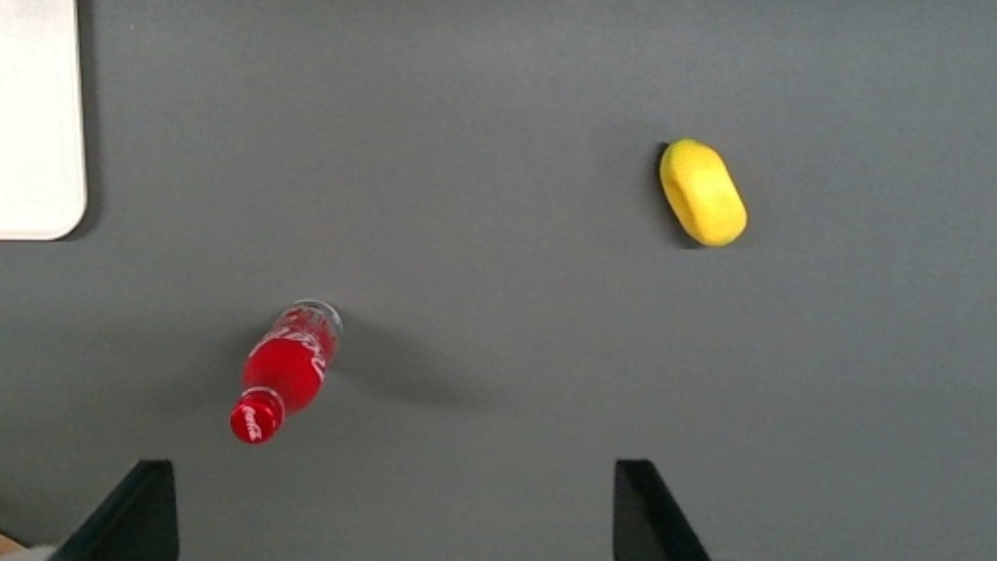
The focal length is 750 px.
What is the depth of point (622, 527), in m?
0.138
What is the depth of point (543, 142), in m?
0.593
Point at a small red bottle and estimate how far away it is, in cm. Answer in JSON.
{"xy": [283, 372], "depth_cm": 47.4}
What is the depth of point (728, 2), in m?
0.579
